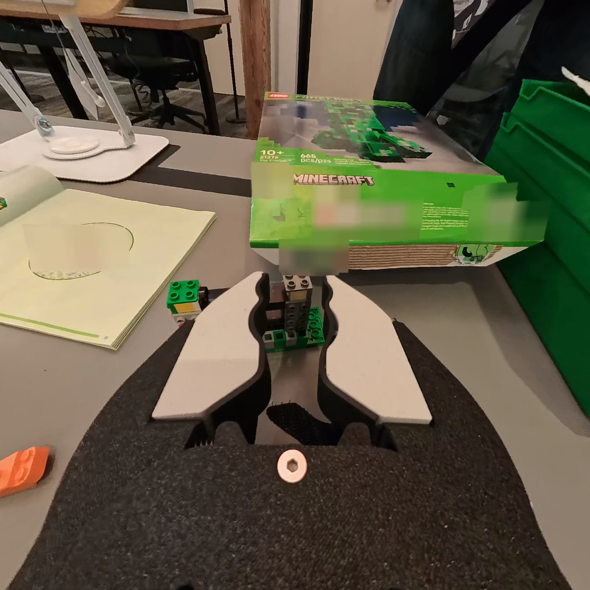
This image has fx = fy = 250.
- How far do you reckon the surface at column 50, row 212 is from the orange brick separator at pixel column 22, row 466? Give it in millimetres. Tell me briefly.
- Looks like 268 millimetres.
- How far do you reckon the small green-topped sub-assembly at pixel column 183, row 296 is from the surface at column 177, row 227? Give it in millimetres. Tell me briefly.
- Looks like 165 millimetres.
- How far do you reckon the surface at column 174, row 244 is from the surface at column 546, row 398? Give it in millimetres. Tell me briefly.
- Looks like 330 millimetres.
